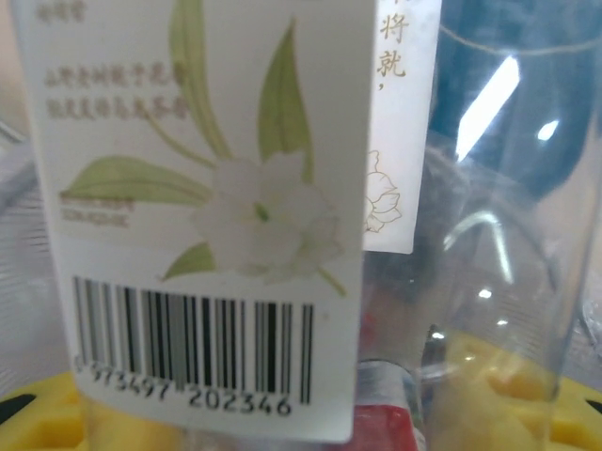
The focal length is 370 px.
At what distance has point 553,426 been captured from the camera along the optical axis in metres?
0.056

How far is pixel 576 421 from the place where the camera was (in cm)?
5.7

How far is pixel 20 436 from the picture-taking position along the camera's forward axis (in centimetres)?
5.3

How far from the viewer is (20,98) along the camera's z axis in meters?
0.468

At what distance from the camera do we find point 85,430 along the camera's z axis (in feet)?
0.184
